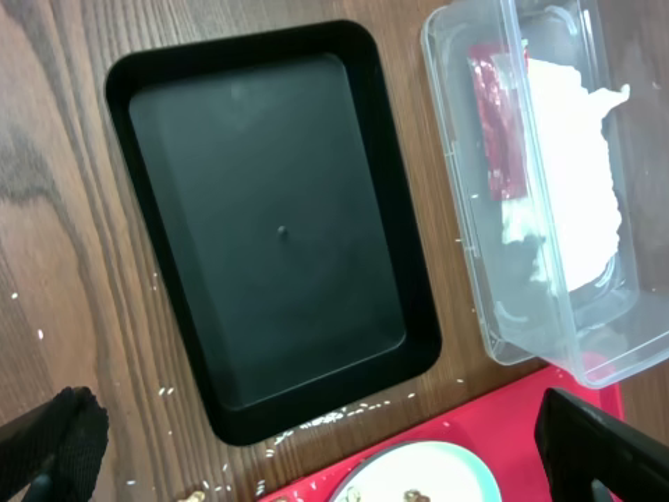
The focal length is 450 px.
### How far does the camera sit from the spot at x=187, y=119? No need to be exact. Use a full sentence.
The estimated depth of the spot at x=187, y=119 from the camera is 13 inches.

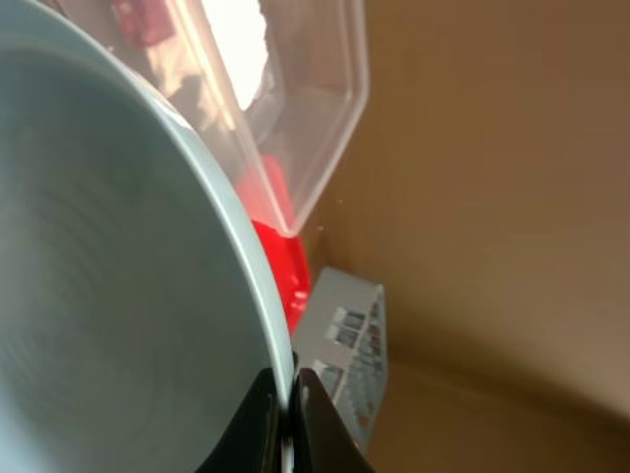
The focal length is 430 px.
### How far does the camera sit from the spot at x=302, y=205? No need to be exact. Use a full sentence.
The estimated depth of the spot at x=302, y=205 from the camera is 13 inches.

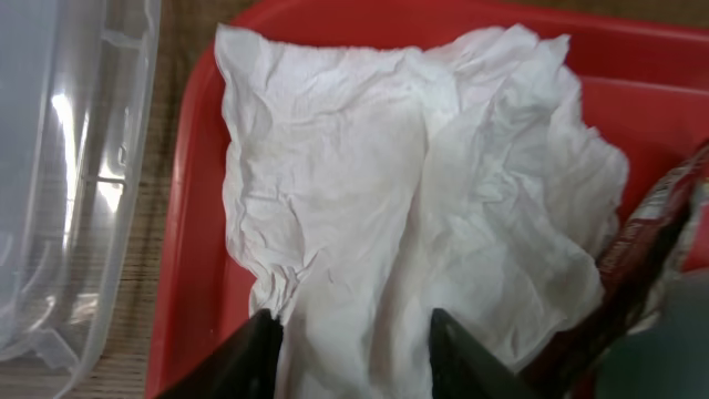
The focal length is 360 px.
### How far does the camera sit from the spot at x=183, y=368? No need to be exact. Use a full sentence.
The estimated depth of the spot at x=183, y=368 from the camera is 4 inches.

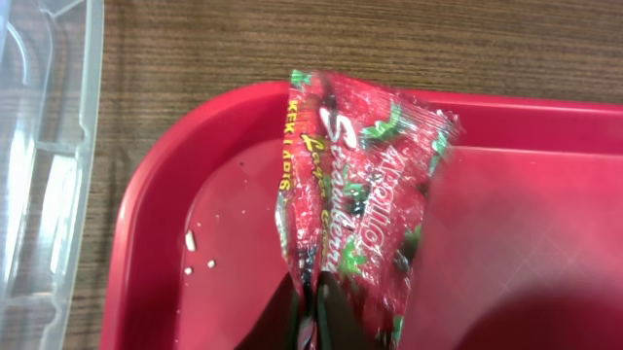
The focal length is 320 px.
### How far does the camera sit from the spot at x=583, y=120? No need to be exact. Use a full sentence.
The estimated depth of the spot at x=583, y=120 from the camera is 5 inches.

